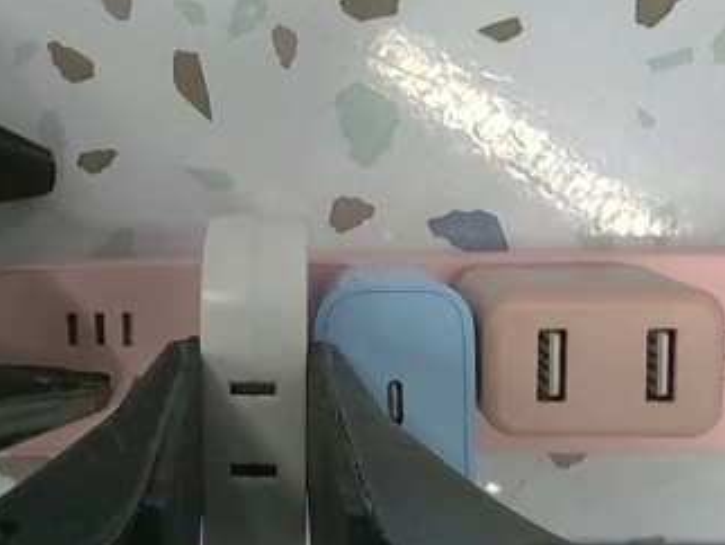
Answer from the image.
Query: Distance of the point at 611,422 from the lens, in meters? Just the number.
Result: 0.15
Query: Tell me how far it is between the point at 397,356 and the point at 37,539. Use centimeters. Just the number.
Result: 9
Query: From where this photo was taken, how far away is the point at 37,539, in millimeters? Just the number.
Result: 70
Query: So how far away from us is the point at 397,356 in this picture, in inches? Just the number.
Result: 6
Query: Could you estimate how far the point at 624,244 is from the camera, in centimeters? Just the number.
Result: 22
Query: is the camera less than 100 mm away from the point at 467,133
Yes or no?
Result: no
